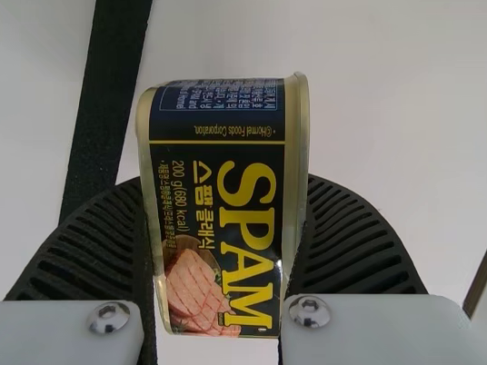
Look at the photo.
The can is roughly 1.8in across.
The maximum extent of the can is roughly 3.1in.
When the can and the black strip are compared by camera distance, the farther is the black strip.
